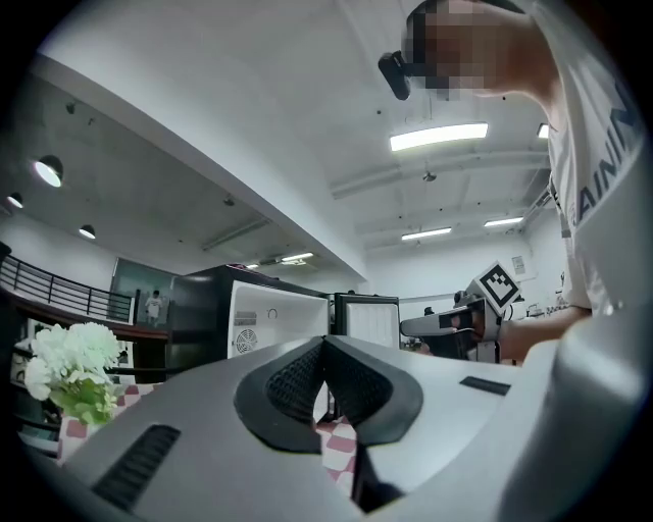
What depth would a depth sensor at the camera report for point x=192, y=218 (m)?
2.81 m

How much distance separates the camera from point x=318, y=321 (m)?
0.53 m

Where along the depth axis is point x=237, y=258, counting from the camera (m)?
4.83 m

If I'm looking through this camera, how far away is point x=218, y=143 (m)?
0.92 m

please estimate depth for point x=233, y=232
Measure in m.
3.56 m

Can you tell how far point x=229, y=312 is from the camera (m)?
0.22 m

